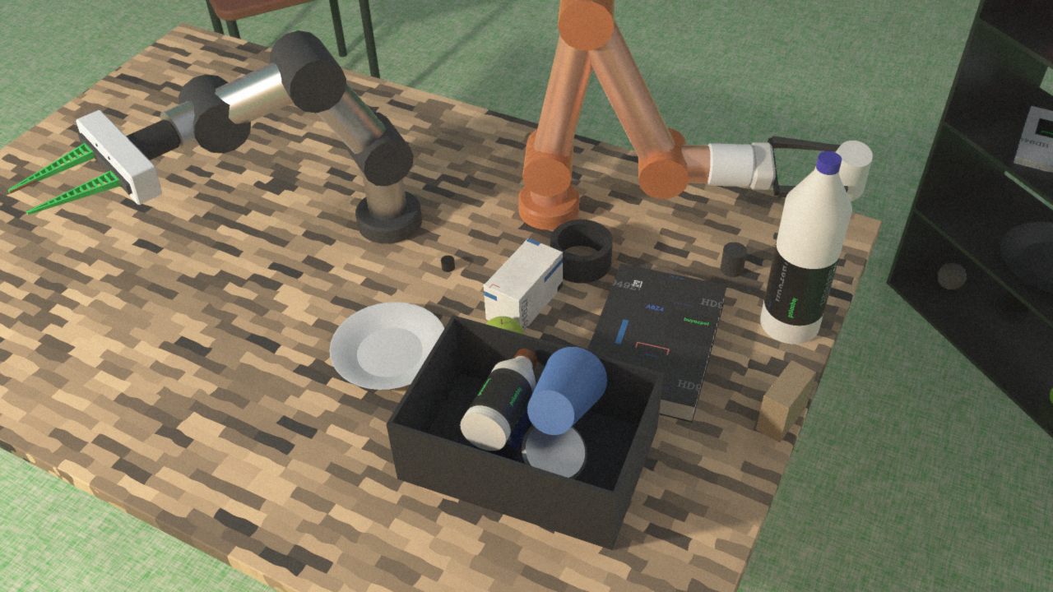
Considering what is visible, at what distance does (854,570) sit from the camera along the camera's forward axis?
1961 mm

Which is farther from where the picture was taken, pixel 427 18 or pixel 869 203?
pixel 427 18

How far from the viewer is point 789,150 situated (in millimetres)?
2925

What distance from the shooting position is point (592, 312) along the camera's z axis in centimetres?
151.3

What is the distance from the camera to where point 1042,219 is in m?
2.292

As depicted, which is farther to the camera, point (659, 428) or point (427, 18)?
point (427, 18)

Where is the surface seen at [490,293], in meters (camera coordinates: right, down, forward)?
(-0.053, -0.003, 1.457)

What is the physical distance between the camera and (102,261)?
162.0 centimetres

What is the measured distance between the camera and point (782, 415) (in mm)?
1295

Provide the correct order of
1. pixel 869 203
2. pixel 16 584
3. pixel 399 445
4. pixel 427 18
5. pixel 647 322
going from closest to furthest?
pixel 399 445
pixel 647 322
pixel 16 584
pixel 869 203
pixel 427 18

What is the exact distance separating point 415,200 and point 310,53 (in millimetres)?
358

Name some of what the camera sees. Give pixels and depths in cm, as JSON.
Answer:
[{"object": "can", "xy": [554, 451], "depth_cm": 123.5}, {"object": "cap", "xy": [447, 263], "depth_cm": 157.2}]

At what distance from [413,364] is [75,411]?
484 mm

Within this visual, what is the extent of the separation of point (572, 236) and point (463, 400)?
362mm

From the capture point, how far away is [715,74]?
10.557ft

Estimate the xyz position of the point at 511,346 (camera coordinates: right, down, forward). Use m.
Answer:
(-0.021, 0.069, 1.340)

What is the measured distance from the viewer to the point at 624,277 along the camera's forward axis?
1515 millimetres

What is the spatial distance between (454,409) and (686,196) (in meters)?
0.596
